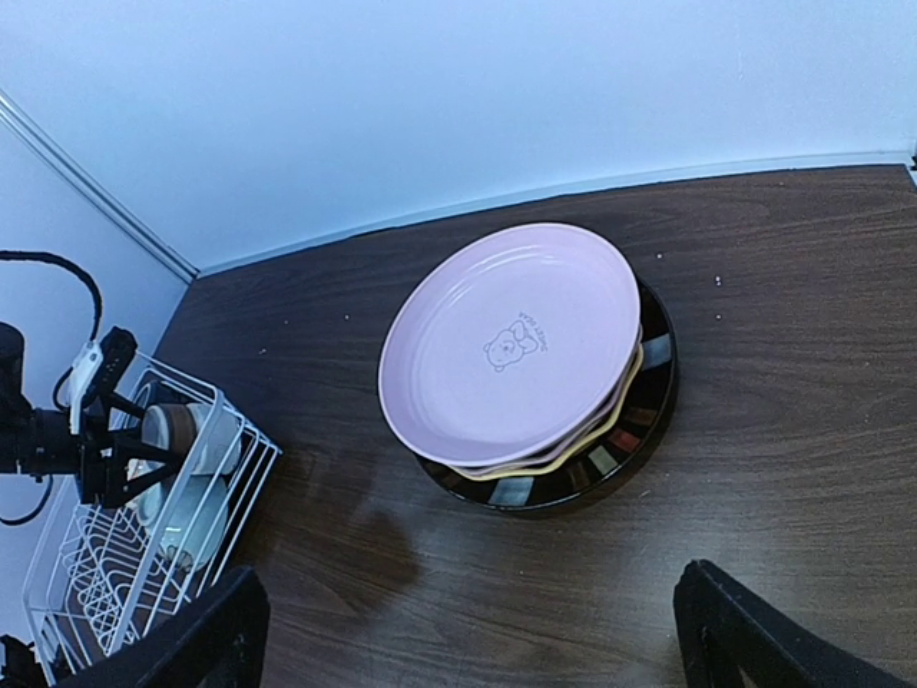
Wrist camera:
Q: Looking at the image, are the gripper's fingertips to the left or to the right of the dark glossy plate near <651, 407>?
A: left
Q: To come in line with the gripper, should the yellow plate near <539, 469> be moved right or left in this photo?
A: left
